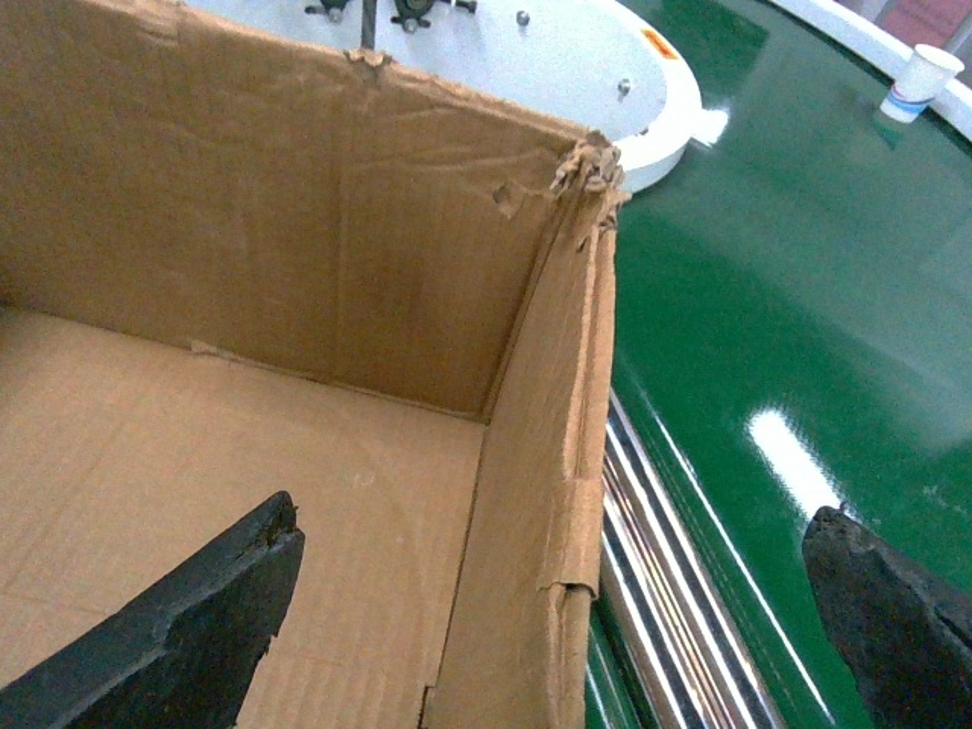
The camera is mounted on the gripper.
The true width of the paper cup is 6.1 centimeters.
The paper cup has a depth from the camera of 89.9 centimeters.
